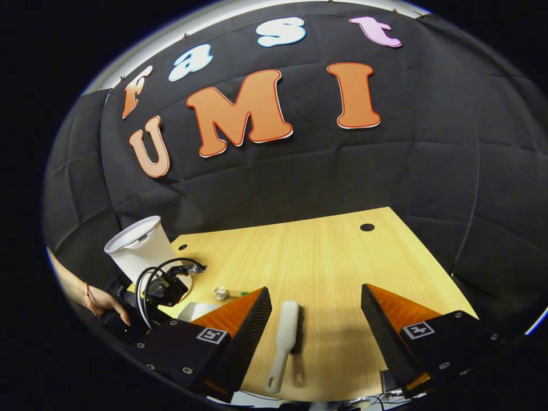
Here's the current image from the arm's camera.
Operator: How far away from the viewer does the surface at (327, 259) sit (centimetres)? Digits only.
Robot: 46.3
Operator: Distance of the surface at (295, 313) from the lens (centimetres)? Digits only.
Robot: 29.3
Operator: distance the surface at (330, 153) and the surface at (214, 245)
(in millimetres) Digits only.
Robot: 576
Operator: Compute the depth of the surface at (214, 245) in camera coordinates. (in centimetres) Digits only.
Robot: 70.4
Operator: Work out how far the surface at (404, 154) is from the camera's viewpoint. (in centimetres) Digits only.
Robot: 52.8
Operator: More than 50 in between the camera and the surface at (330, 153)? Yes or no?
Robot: No.
